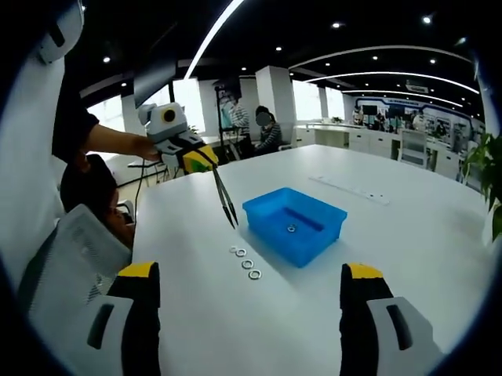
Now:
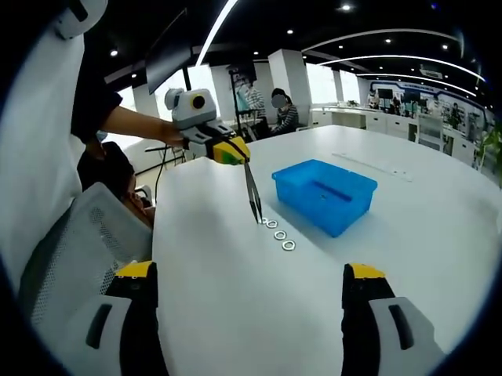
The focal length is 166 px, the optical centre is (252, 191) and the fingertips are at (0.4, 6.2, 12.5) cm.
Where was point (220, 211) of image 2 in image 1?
[194, 236]
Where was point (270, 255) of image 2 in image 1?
[237, 283]
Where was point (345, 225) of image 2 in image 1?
[312, 256]
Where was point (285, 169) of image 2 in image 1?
[257, 198]
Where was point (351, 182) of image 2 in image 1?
[321, 212]
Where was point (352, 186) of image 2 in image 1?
[323, 216]
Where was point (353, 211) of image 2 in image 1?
[321, 241]
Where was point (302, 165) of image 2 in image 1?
[273, 194]
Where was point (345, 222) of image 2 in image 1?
[312, 253]
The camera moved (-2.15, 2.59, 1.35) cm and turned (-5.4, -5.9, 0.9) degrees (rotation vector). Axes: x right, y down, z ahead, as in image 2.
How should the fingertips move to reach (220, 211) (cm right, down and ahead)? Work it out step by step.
Match in image 1: (194, 236)
Lens distortion: small
Without the rotation = (194, 236) rotated by (5.4, 5.9, -0.9) degrees = (214, 219)
Parallax in y = 219 - 211 = 8 px, too small to triangulate
Depth ≈ 32.5 cm
Right of the camera ≈ -6.2 cm
Down from the camera ≈ 4.1 cm
Offset = (right, down, depth) - fingertips = (-6.2, 4.1, 32.5) - (0.4, 6.2, 12.5) = (-6.6, -2.1, 20.0) cm
Between the fingers? no
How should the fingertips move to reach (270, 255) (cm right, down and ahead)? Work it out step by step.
Match in image 1: (237, 283)
Lens distortion: too large to triangulate
Depth ≈ 21.0 cm
Right of the camera ≈ 2.4 cm
Down from the camera ≈ 8.7 cm
Offset = (right, down, depth) - fingertips = (2.4, 8.7, 21.0) - (0.4, 6.2, 12.5) = (2.0, 2.5, 8.5) cm
Between the fingers? no
